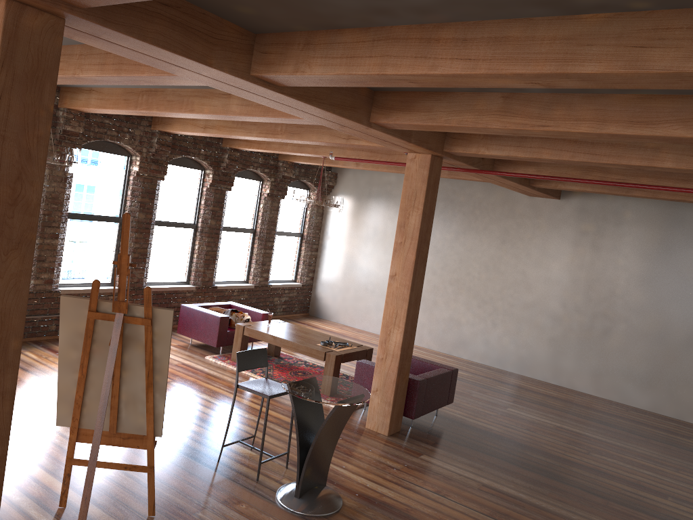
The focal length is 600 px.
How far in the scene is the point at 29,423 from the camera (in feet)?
17.9

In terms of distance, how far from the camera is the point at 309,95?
14.5ft

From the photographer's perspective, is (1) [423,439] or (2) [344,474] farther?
(1) [423,439]

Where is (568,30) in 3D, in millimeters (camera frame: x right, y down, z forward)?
(1021, -931, 2762)

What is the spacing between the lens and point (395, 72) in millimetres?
3271

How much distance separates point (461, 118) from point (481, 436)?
4058mm

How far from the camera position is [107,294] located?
8.88 meters

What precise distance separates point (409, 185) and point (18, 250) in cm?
428

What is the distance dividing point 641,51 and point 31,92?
2.81 metres

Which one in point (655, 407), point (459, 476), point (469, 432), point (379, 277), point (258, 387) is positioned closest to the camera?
point (258, 387)

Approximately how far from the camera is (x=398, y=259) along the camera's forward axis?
6.53m

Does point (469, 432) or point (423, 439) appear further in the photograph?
point (469, 432)

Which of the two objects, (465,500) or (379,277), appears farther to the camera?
(379,277)

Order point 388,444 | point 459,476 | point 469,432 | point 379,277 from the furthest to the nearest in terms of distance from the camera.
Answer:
point 379,277 > point 469,432 > point 388,444 > point 459,476

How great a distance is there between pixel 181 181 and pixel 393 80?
720cm

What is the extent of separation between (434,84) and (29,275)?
2365 mm

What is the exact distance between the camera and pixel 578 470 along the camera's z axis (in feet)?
20.9

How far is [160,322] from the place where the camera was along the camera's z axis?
3819 mm

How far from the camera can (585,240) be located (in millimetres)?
9911

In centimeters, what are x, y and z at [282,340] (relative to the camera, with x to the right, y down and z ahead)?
(-85, 143, 796)

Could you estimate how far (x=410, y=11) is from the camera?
9.95 ft

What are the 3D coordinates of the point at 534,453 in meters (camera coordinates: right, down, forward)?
(2.09, 2.46, 6.65)

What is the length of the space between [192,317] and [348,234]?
14.9 ft
